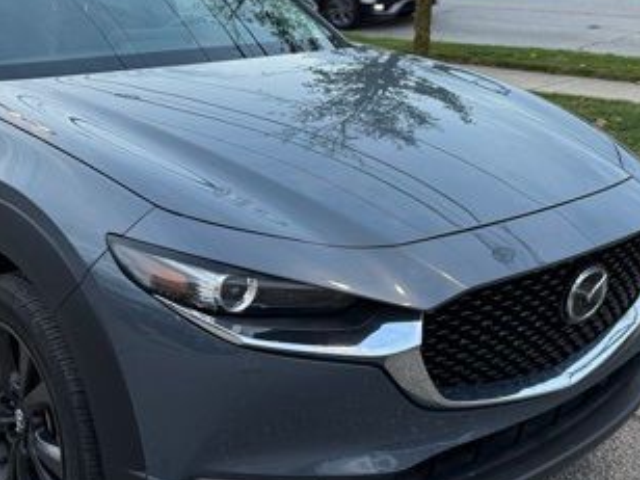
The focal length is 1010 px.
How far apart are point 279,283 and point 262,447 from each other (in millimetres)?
361

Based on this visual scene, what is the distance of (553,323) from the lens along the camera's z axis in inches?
98.4

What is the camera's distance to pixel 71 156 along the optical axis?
2.49 m

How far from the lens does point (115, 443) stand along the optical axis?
2318 millimetres

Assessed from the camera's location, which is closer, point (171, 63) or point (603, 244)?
point (603, 244)

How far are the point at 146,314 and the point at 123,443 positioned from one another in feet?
1.09

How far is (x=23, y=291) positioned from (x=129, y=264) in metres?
0.45

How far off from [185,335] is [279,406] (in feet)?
0.82

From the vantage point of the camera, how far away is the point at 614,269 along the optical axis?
267 centimetres

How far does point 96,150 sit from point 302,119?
0.63 m

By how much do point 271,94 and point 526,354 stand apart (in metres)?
1.13

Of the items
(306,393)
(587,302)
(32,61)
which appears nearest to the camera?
(306,393)

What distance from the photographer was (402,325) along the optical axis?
7.13 feet

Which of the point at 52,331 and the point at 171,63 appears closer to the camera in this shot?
the point at 52,331

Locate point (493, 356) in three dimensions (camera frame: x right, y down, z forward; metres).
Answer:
(0.40, 0.27, 2.38)

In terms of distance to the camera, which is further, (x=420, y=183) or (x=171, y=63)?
(x=171, y=63)

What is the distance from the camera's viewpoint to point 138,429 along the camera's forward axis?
7.41 ft

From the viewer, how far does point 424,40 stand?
9.87 meters

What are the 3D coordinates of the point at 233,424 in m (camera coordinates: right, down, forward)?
(-0.19, 0.40, 2.17)

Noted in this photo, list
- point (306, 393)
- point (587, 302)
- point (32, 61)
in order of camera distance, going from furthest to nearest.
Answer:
point (32, 61) > point (587, 302) > point (306, 393)

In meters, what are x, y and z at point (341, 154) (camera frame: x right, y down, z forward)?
(0.05, -0.22, 2.62)

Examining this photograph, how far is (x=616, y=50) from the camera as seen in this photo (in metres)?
13.1

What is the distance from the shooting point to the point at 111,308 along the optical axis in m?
2.25
